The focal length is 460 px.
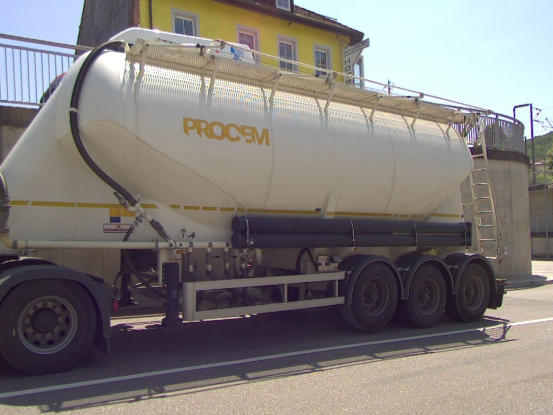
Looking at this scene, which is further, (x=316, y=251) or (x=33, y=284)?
(x=316, y=251)

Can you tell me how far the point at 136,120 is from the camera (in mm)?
5298

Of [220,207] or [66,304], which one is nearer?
[66,304]

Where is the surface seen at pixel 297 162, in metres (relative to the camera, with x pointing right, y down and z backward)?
(0.27, -0.60, -6.52)

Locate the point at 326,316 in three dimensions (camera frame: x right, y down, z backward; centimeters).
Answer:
(88, 190, -840)

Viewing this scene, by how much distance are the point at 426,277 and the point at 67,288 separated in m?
5.87

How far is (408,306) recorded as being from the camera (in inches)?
306

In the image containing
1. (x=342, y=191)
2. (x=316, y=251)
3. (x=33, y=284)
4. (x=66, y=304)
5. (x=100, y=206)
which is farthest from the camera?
(x=316, y=251)

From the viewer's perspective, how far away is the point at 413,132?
816cm

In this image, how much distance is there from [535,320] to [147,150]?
7.50 meters

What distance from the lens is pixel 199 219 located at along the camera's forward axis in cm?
601

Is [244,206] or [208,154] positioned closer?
[208,154]

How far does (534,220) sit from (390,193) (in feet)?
143

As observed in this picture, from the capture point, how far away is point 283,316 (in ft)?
27.0

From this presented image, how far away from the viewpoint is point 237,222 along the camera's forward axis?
6.33 m

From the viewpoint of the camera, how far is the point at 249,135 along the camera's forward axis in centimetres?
603

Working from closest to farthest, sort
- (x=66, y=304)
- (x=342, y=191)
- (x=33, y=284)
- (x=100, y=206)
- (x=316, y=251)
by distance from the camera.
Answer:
(x=33, y=284)
(x=66, y=304)
(x=100, y=206)
(x=342, y=191)
(x=316, y=251)

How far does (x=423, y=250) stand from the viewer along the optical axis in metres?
8.57

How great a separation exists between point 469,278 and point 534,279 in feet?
32.7

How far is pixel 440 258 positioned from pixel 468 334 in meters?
1.79

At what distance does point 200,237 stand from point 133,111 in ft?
5.63

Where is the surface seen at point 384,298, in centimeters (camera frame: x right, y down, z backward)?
(176, 144, -775)

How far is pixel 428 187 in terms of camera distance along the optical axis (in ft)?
27.2
